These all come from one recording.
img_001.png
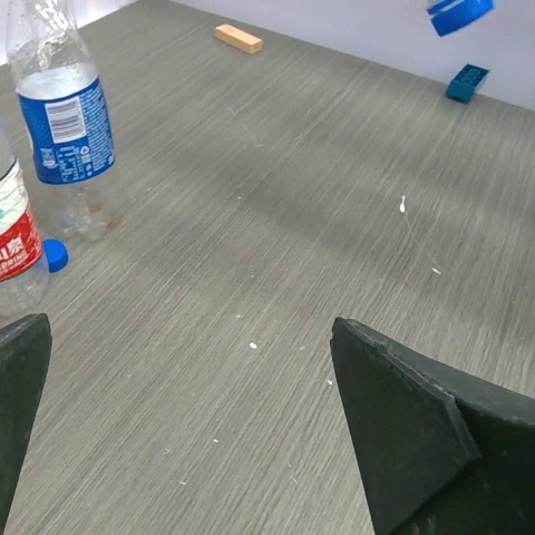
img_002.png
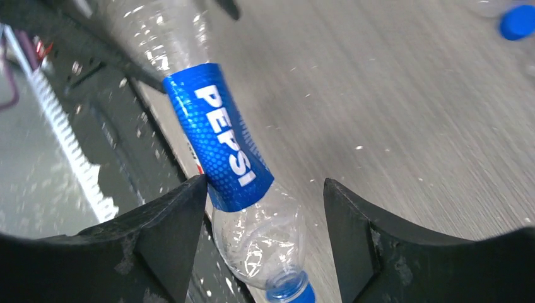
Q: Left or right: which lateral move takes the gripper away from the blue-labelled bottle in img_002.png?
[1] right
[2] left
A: 1
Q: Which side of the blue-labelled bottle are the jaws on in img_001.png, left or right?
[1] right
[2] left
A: 1
